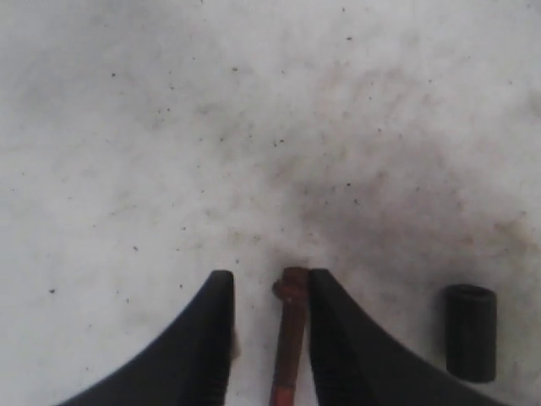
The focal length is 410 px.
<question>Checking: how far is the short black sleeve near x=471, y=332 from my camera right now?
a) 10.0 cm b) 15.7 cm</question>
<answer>b) 15.7 cm</answer>
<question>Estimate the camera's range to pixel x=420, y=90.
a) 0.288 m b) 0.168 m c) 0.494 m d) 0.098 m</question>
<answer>b) 0.168 m</answer>
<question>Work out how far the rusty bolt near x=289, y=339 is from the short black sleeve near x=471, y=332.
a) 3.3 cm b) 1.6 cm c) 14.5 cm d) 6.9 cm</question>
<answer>d) 6.9 cm</answer>
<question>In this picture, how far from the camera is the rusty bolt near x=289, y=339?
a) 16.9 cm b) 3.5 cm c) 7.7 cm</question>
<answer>a) 16.9 cm</answer>
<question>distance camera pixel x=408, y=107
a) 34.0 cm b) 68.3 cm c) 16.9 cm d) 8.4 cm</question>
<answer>c) 16.9 cm</answer>
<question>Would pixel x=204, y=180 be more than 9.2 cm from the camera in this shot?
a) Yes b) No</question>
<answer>a) Yes</answer>
